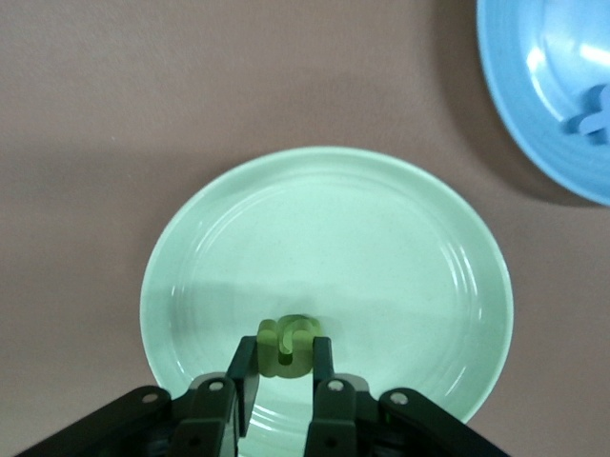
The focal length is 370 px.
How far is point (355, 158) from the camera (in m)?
0.173
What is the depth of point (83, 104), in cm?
19.2
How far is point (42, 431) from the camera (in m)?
0.253
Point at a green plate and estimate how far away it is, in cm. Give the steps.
Location: (350, 238)
Endpoints: (148, 263), (511, 293)
Size in the image = √((511 − 148)² + (293 − 263)²) = 364 px
Actual size ≈ 18.5 cm
Distance = focal length × actual size ÷ size in the image = 370 × 18.5 ÷ 364 = 18.8 cm
